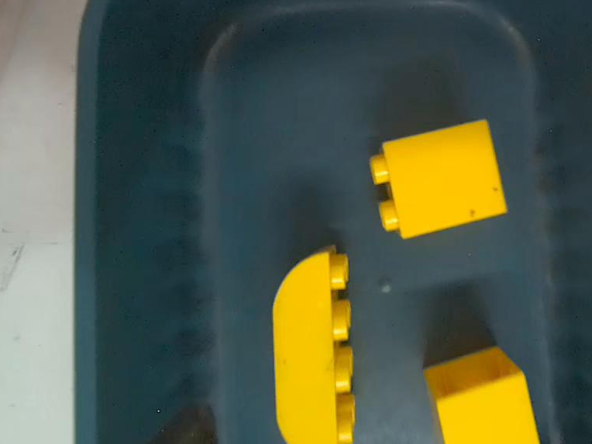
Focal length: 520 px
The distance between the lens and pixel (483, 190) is 6.9 in.
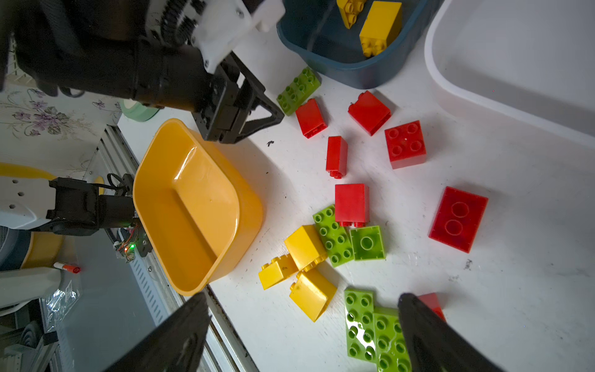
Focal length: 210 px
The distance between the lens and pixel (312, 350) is 10.0 in.
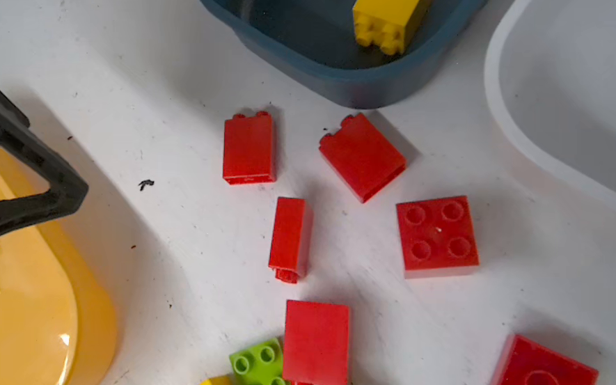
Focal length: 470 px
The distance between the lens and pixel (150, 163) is 12.7 in.
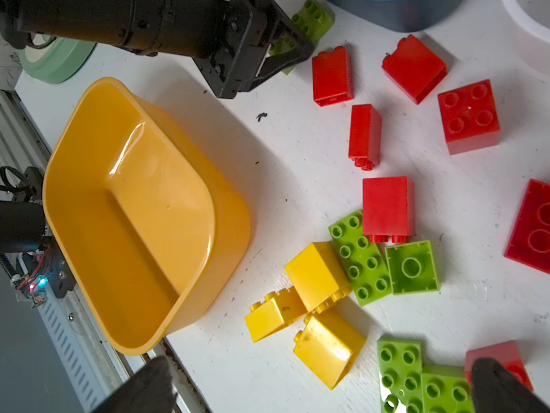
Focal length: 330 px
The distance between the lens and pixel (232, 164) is 13.2 in.
